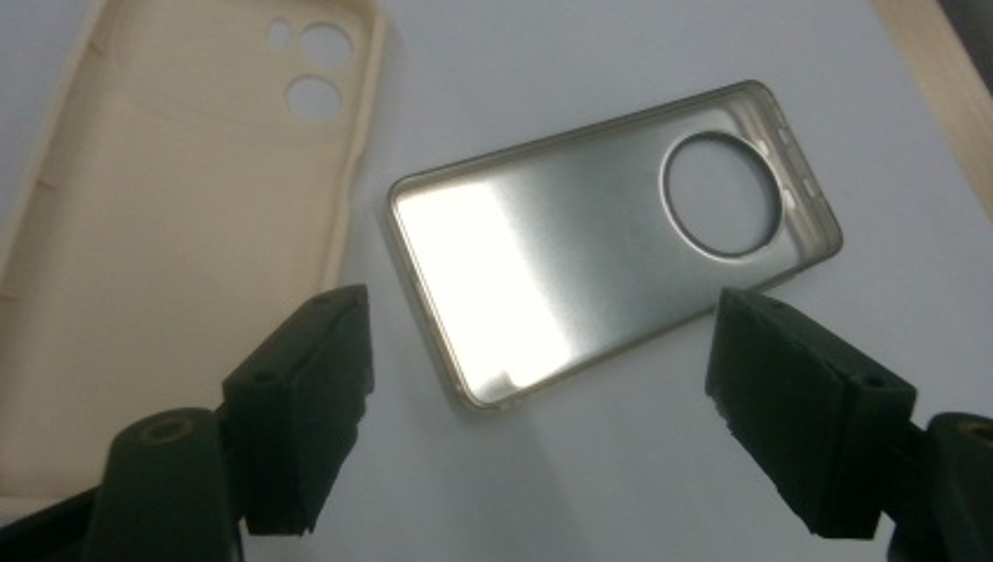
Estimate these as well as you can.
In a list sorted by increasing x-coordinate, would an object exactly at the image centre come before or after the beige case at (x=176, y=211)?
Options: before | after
after
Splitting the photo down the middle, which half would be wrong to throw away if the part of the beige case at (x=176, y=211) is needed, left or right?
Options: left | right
left
